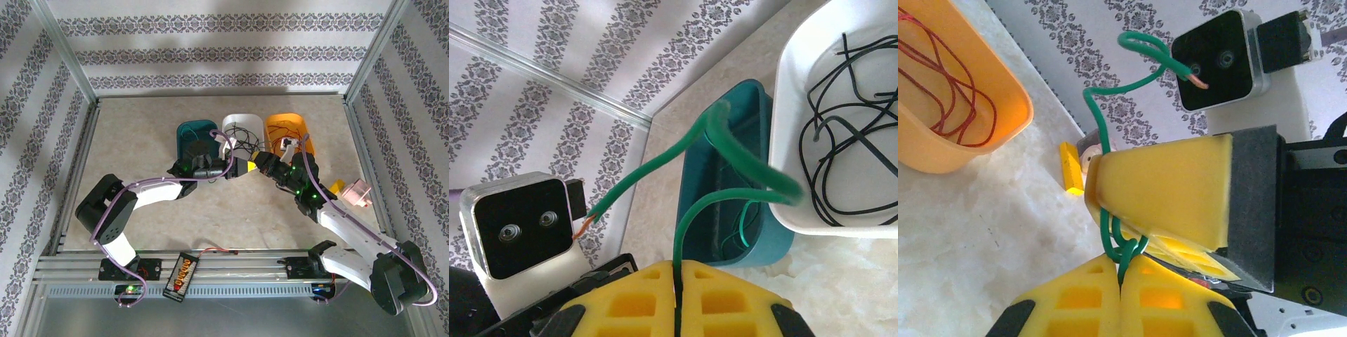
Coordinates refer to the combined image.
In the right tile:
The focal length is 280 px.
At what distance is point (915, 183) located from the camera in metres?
0.248

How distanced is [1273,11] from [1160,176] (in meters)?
0.548

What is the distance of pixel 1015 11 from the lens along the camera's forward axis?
1.876 feet

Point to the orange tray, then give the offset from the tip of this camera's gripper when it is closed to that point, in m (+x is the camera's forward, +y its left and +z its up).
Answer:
(940, 158), offset (0.143, 0.154, 0.045)

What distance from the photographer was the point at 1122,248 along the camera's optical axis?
0.291 ft

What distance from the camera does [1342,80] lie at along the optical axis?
490 mm

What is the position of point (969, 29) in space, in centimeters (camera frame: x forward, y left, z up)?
(31.9, 17.3, 16.5)

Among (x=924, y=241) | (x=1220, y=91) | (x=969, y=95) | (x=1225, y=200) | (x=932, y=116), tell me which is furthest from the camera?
(x=969, y=95)

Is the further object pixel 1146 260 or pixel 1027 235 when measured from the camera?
pixel 1027 235

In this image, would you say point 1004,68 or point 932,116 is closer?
point 932,116

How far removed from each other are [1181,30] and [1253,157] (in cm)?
50.9

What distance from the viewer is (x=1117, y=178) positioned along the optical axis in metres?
0.078

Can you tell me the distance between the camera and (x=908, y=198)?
23.7 centimetres

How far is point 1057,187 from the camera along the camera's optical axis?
41.2 cm

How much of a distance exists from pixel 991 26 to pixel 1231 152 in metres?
0.538

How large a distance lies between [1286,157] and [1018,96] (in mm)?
312

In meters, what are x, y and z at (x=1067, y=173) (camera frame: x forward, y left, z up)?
(0.434, 0.079, -0.005)

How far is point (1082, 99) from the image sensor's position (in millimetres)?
614

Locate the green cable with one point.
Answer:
[1123,245]
